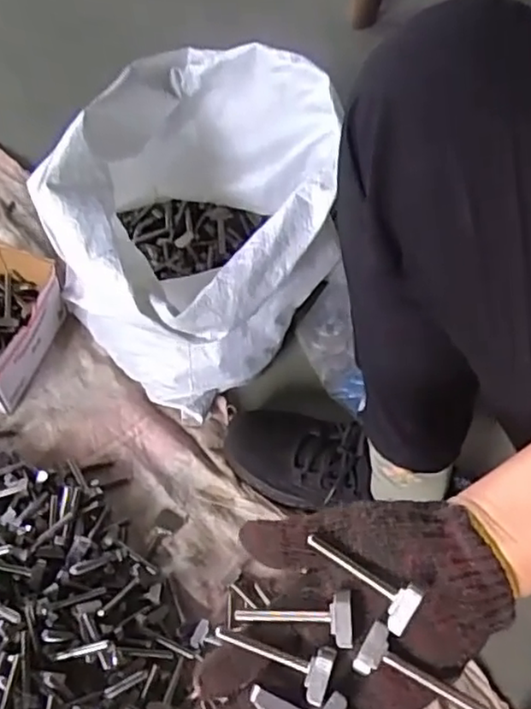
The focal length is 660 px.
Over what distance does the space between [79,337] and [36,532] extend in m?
0.230

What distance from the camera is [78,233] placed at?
1.656ft

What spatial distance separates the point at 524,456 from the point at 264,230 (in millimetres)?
277

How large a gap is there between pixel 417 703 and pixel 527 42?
13.20 inches

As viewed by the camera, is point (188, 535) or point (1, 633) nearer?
point (1, 633)

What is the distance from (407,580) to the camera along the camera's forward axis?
1.002ft

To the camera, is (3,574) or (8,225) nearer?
(3,574)

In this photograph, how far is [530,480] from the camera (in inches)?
12.15

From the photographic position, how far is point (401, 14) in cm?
111.2

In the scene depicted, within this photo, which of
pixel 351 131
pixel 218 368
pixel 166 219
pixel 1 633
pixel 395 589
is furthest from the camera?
pixel 166 219

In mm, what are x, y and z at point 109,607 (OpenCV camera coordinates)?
(-136, 221, 547)

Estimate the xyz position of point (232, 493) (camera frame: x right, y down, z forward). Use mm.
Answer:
(-33, 137, 631)

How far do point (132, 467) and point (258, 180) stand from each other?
0.981 feet

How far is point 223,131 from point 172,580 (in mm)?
420

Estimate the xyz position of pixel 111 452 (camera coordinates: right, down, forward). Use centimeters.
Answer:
(-15.7, 10.1, 65.9)

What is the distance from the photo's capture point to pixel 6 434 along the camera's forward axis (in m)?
0.652

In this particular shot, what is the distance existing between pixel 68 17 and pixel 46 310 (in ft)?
1.815

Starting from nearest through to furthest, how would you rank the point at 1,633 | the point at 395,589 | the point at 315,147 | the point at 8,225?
the point at 395,589
the point at 1,633
the point at 315,147
the point at 8,225

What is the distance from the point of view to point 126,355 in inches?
26.73

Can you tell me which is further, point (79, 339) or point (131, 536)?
point (79, 339)

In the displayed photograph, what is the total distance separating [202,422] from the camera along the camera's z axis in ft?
2.211

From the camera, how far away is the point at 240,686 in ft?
1.043

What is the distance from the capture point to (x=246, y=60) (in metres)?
0.581
